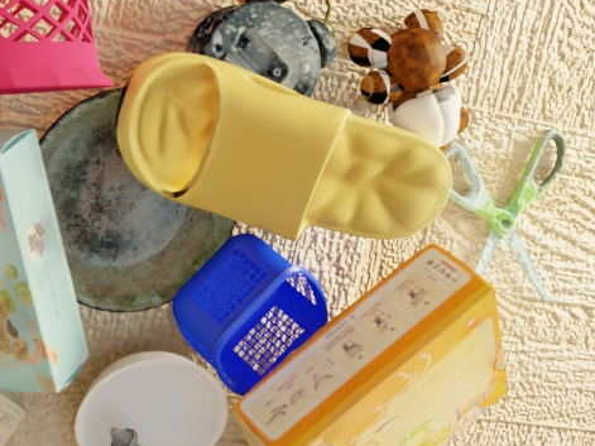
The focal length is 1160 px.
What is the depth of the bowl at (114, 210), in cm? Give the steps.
Edge pixels: (44, 132), (178, 290)
Real span across the line of sight ≈ 14.5 cm
Span in the image = √((178 - 44)² + (290 - 132)²) = 207 px
Depth = focal length × real span / span in the image = 1160 × 14.5 / 207 = 81.3 cm
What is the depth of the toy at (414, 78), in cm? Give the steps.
Edge pixels: (432, 10), (433, 144)
Real span across the line of sight ≈ 9.9 cm
Span in the image = √((433 - 432)² + (144 - 10)²) = 134 px
Depth = focal length × real span / span in the image = 1160 × 9.9 / 134 = 85.7 cm
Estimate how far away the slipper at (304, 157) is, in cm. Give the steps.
Edge pixels: (120, 104), (439, 212)
Real span across the line of sight ≈ 22.5 cm
Span in the image = √((439 - 120)² + (212 - 104)²) = 337 px
Depth = focal length × real span / span in the image = 1160 × 22.5 / 337 = 77.4 cm
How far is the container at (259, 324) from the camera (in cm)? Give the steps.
Edge pixels: (199, 355), (300, 267)
Real span across the line of sight ≈ 9.5 cm
Span in the image = √((300 - 199)² + (355 - 267)²) = 134 px
Depth = focal length × real span / span in the image = 1160 × 9.5 / 134 = 82.2 cm
